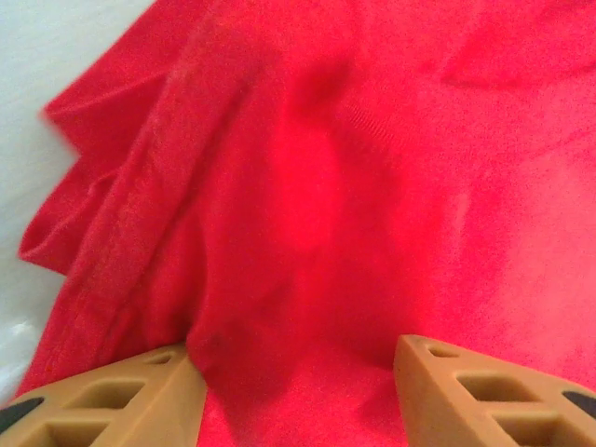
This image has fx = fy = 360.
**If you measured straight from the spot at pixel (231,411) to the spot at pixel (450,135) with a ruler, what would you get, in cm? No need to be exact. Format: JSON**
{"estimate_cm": 9}

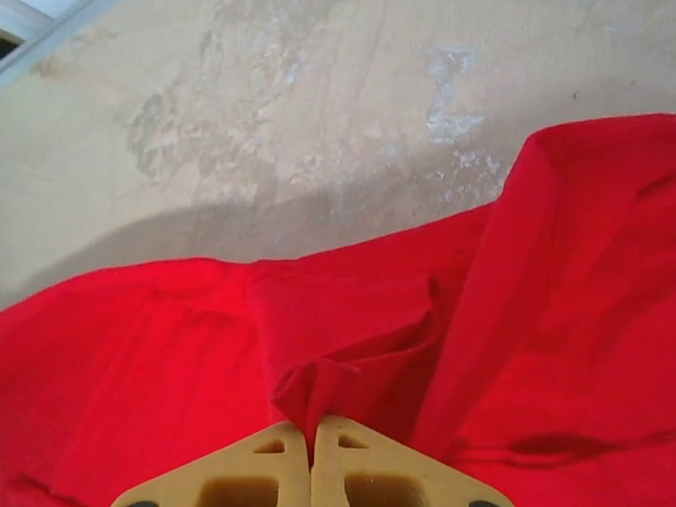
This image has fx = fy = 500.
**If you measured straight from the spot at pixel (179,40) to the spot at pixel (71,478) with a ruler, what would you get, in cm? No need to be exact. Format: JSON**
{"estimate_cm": 38}

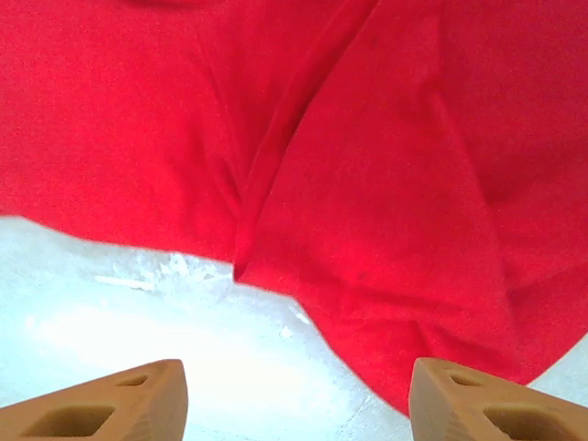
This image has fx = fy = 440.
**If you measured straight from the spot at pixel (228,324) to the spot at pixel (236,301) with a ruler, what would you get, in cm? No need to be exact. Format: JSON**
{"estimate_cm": 1}

